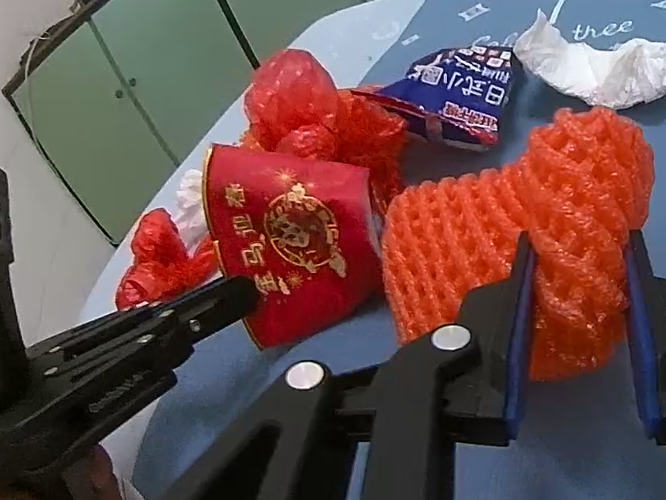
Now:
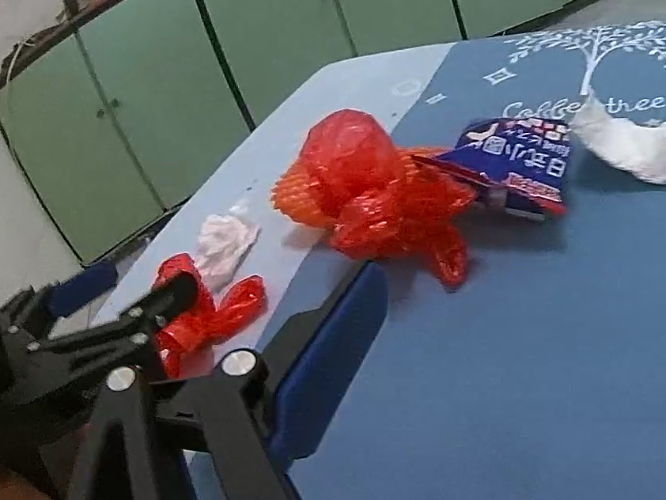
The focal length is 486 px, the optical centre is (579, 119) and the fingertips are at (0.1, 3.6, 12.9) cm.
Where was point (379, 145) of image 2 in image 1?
[316, 80]
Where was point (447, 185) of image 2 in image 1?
[378, 116]
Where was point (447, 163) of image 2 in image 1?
[385, 96]
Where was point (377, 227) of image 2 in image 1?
[309, 160]
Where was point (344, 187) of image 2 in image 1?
[281, 123]
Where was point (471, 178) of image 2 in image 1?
[406, 110]
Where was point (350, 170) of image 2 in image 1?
[286, 106]
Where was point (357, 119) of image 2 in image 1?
[298, 57]
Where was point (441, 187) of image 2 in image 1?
[372, 119]
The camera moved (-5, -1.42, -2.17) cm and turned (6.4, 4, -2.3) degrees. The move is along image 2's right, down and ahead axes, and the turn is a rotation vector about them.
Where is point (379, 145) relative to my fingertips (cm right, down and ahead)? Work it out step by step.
Match in image 1: (316, 80)
Lens distortion: too large to triangulate
Depth ≈ 24.5 cm
Right of the camera ≈ -10.7 cm
Down from the camera ≈ 1.4 cm
From the fingertips = (right, down, depth) − fingertips = (-10.7, 1.4, 24.5) − (0.1, 3.6, 12.9) = (-10.8, -2.2, 11.6) cm
Would the fingertips close on that exact spot? no
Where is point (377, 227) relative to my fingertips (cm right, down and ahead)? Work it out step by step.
Match in image 1: (309, 160)
Lens distortion: too large to triangulate
Depth ≈ 22.4 cm
Right of the camera ≈ -10.1 cm
Down from the camera ≈ 5.4 cm
From the fingertips = (right, down, depth) − fingertips = (-10.1, 5.4, 22.4) − (0.1, 3.6, 12.9) = (-10.2, 1.8, 9.5) cm
Would the fingertips close on that exact spot? no
